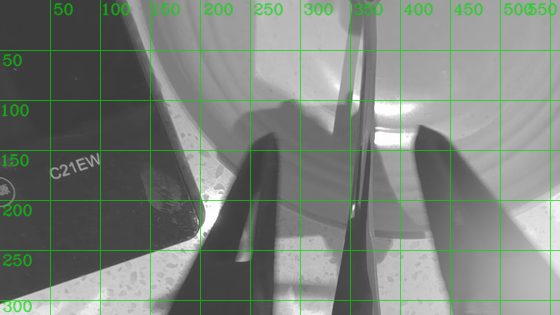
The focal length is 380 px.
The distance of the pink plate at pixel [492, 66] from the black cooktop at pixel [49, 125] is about 7.3 inches.
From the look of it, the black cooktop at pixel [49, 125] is 6.4 inches from the camera.
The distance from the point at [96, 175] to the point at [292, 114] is 3.3 inches.
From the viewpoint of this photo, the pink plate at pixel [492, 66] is 6.2 inches away.
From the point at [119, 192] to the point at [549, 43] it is 7.5 inches.
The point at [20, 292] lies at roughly 6.8 inches from the camera.
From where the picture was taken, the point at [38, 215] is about 6.5 inches away.
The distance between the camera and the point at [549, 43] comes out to 6.0 inches.
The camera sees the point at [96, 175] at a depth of 6.4 inches.
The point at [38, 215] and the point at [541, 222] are 8.7 inches apart.
